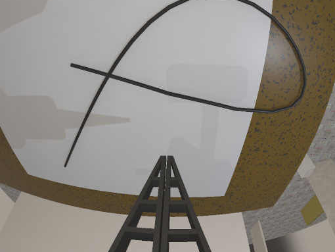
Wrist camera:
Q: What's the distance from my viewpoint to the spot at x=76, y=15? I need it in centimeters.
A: 12.3 cm
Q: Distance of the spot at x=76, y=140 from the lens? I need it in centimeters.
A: 20.6 cm
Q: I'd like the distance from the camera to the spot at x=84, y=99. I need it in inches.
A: 6.9 in
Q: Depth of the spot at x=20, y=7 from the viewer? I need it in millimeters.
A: 110 mm
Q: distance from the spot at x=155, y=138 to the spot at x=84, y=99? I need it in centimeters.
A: 9.3 cm
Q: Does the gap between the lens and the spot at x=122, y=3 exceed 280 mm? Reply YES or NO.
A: NO
